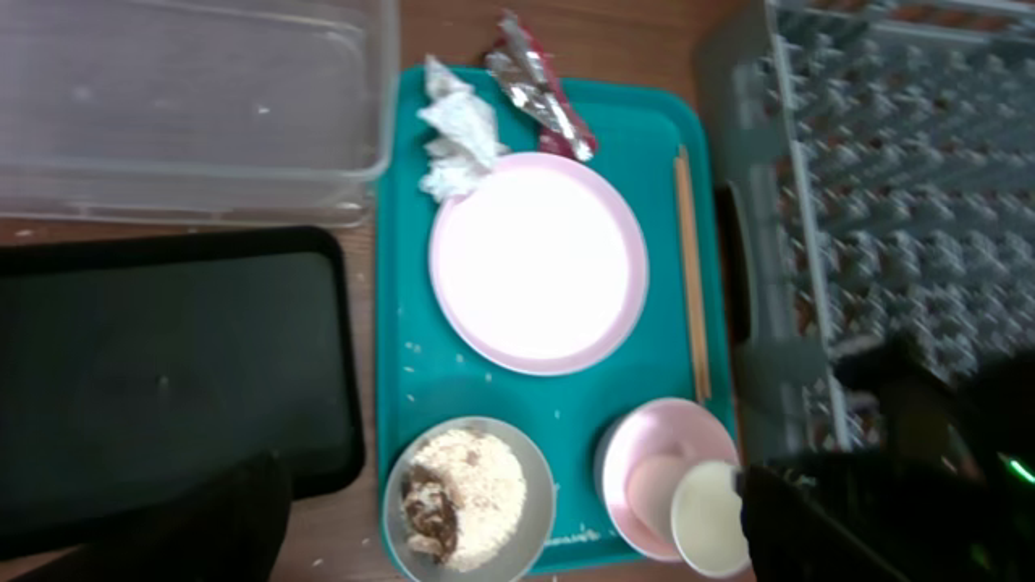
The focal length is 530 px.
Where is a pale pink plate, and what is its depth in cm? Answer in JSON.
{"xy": [537, 261], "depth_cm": 44.9}
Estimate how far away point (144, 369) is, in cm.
36.3
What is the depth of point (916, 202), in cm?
55.7
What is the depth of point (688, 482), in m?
0.363
